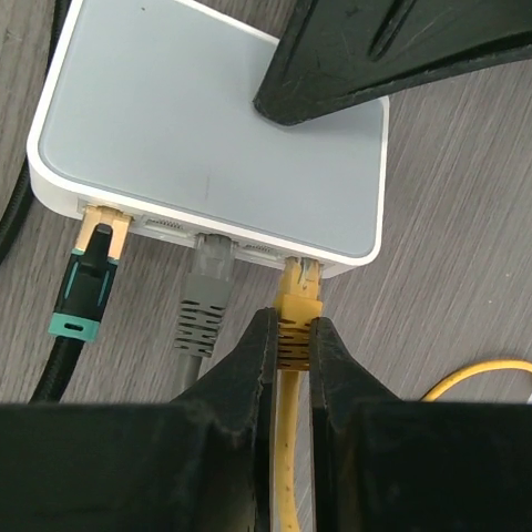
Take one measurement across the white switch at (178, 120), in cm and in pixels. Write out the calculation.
Actual size ≈ 10.1 cm
Endpoints: (44, 87), (385, 172)
Size in pixels = sqrt((385 - 44)^2 + (172 - 87)^2) = 351 px
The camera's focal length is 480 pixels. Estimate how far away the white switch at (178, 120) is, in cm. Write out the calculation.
Depth = focal length * actual size / size in pixels = 480 * 10.1 / 351 = 13.8 cm
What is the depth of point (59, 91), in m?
0.116
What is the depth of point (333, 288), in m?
0.243
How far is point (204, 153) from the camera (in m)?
0.130
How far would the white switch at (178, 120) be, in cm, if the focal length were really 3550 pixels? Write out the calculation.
Depth = focal length * actual size / size in pixels = 3550 * 10.1 / 351 = 102.2 cm
